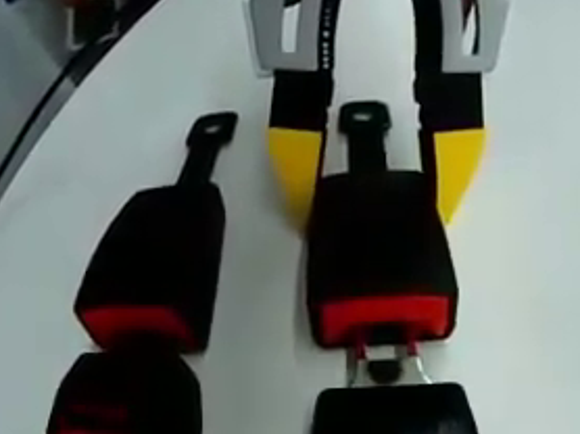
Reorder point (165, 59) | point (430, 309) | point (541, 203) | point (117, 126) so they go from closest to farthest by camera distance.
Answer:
point (430, 309) → point (541, 203) → point (117, 126) → point (165, 59)

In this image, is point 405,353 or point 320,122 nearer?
point 405,353

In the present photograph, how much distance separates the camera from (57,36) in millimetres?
1717

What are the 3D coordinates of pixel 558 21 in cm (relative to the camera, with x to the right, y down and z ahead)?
(25.8, -21.1, 36.0)

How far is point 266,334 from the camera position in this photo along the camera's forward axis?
0.169 meters

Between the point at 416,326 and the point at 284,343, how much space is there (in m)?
0.051

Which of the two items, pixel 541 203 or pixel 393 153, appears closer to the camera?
pixel 541 203

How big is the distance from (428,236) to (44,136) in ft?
1.009

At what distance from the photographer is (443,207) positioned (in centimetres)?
17.6

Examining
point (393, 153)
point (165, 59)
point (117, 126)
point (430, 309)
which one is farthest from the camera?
point (165, 59)

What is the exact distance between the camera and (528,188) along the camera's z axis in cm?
20.2

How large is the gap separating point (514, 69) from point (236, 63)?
211mm

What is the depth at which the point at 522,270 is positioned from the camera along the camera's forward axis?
6.70 inches

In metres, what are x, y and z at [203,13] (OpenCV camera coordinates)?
(-0.102, -0.219, 0.439)

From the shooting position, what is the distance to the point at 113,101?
328 millimetres

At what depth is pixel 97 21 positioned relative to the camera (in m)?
1.595

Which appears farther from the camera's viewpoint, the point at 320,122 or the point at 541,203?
the point at 541,203

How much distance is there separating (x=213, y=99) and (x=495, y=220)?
0.665ft

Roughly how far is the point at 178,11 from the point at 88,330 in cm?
41.5

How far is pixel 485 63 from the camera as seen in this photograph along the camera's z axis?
0.155 m

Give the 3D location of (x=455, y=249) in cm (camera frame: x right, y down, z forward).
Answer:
(7.2, 1.4, 18.3)

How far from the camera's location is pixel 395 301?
5.51 inches

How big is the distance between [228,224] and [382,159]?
8.1 cm
